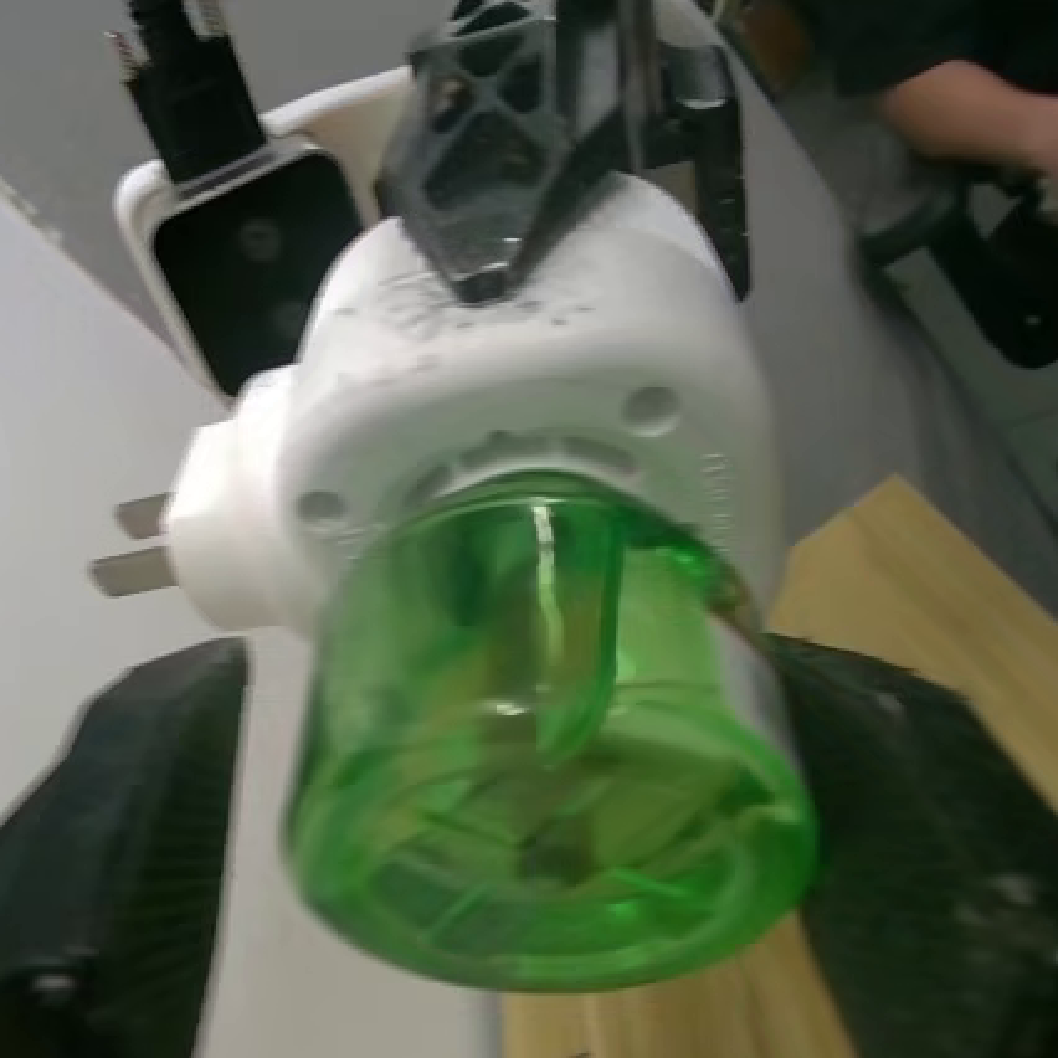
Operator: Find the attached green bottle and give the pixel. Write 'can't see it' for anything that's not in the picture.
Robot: (550, 748)
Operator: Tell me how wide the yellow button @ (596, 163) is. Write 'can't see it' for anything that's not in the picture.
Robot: can't see it
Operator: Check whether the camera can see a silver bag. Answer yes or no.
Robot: no
